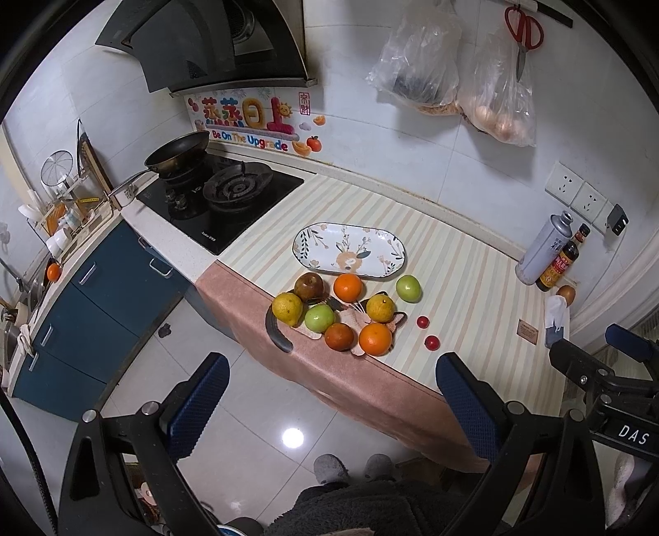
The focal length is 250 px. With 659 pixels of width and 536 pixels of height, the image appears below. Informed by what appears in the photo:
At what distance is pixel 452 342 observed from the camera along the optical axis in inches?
19.48

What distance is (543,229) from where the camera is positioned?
470 mm

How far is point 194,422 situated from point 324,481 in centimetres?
112.8

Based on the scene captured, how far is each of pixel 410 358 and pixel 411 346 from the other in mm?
29

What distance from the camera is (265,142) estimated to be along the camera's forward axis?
2.878ft

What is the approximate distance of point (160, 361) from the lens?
1.215 meters

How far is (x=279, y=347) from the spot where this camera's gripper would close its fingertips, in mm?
401

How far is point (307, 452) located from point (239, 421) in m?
0.371

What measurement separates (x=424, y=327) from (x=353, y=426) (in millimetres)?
821

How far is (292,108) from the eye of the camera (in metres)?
0.687

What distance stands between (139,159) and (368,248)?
46.09 inches

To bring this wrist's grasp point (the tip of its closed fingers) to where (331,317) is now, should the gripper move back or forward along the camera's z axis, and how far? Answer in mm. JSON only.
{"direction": "forward", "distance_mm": 366}

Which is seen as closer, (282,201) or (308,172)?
(282,201)

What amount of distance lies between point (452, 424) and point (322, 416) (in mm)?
839

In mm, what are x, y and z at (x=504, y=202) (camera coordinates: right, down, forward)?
(468, -211, 542)

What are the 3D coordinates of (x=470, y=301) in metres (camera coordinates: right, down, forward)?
(0.340, 0.051, 0.552)

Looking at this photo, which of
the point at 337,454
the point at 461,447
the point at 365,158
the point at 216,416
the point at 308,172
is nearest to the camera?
the point at 461,447

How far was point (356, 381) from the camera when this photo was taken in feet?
1.503

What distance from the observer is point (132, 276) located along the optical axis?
3.353 feet

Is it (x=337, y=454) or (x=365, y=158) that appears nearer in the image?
(x=365, y=158)

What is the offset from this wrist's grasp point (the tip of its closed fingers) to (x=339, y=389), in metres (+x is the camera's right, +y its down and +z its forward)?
(0.016, 0.182, 0.338)

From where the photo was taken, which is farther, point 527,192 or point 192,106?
point 192,106

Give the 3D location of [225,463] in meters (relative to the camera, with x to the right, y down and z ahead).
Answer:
(-0.523, 0.905, 0.927)

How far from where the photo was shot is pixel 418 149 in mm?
592

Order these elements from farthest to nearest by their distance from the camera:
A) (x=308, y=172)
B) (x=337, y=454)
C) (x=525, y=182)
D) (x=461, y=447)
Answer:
(x=337, y=454), (x=308, y=172), (x=525, y=182), (x=461, y=447)

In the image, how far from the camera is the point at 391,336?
1.569 ft

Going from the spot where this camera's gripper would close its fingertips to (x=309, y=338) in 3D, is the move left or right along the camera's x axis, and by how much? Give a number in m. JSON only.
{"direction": "left", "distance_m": 0.045}
